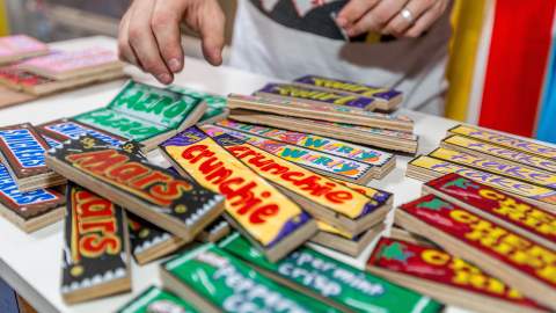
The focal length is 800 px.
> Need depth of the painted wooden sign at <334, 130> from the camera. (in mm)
Its depth is about 688 mm.
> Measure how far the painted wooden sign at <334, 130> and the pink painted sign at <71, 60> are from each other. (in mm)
335 mm
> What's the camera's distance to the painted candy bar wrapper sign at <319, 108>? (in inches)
Roughly 27.6 in.
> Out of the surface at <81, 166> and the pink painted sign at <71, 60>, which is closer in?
The surface at <81, 166> is closest.
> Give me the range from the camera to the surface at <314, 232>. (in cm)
Its depth is about 54.6 cm.
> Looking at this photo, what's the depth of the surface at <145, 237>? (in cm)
The camera is 54.4 cm from the surface at <145, 237>.
